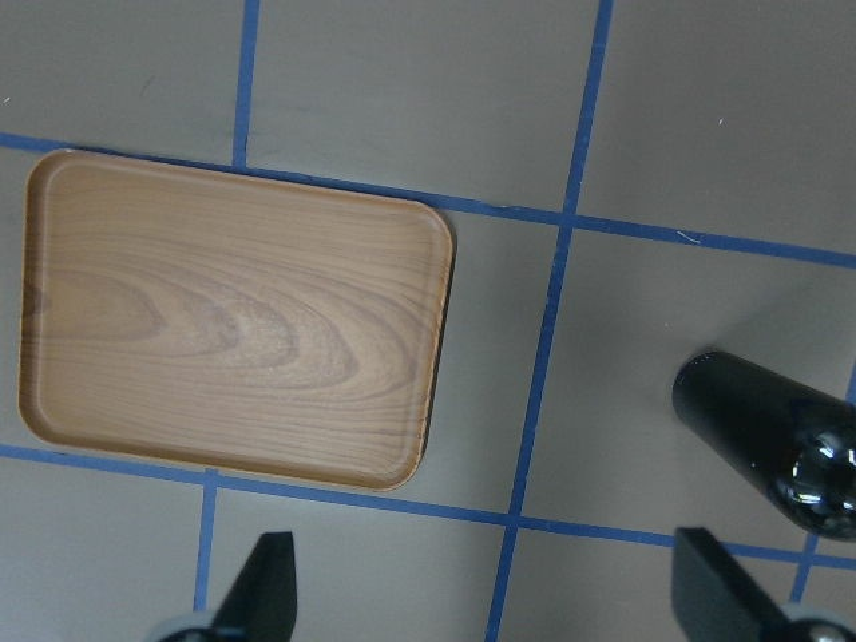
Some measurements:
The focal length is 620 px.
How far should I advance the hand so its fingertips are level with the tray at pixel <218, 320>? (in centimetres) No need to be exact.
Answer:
Still 31 cm.
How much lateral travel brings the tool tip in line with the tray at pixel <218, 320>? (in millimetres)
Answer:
Close to 175 mm left.
